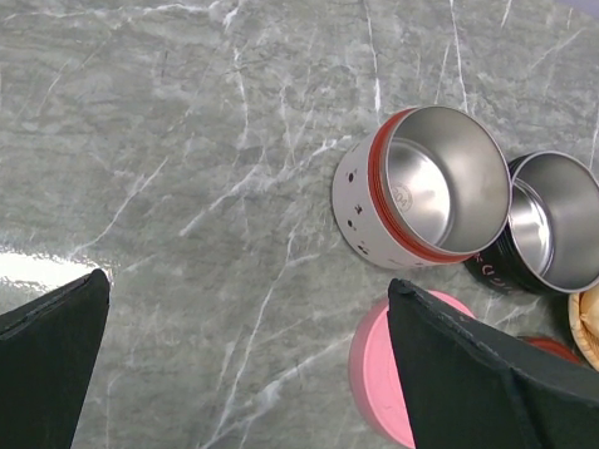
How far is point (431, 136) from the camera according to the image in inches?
15.40

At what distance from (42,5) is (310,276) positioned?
278mm

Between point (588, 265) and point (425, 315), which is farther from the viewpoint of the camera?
point (588, 265)

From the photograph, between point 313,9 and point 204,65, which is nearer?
point 204,65

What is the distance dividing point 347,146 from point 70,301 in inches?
12.80

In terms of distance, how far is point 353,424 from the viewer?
1.222 feet

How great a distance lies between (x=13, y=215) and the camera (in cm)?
30.4

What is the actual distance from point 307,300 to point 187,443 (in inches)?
5.18

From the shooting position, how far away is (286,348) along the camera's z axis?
0.363 m

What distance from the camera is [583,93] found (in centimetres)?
55.6

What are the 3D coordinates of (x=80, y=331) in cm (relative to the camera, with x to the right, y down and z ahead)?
(-5.8, 2.8, 12.5)

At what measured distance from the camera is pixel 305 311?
1.228 feet

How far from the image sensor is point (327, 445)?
361 mm

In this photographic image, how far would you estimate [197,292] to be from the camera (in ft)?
1.128

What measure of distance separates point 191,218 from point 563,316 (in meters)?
0.364

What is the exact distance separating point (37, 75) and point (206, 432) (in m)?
0.271

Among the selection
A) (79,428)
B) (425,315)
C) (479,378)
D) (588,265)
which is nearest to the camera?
(479,378)

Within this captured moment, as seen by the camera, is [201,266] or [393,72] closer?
[201,266]

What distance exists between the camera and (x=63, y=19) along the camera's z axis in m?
0.341

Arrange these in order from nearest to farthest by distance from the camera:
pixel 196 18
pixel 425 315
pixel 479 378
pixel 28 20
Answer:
pixel 479 378 < pixel 425 315 < pixel 28 20 < pixel 196 18

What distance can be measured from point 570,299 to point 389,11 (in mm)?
303

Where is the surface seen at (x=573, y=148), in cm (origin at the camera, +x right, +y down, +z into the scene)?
(28.6, -7.9, 53.2)

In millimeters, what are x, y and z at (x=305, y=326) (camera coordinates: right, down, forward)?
(4, 77, 372)
